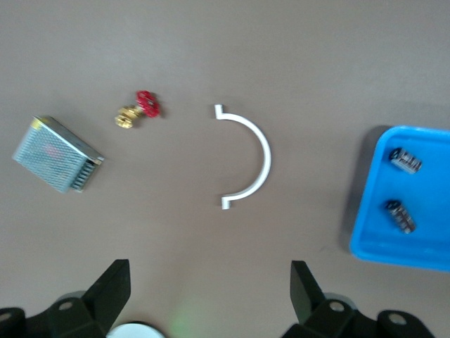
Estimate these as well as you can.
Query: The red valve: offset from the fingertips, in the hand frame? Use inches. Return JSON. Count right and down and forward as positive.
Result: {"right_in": -5.1, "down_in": -6.2, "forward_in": 12.5}
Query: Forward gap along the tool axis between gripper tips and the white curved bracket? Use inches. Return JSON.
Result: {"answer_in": 13.1}
